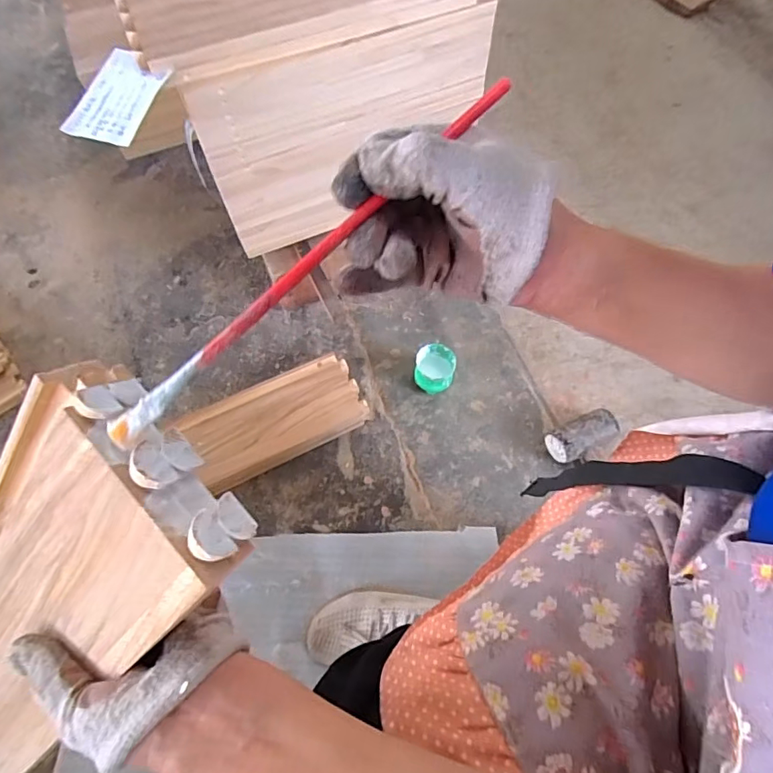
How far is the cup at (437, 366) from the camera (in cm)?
77.6
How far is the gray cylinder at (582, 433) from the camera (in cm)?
73.9
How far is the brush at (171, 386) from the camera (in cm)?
22.1
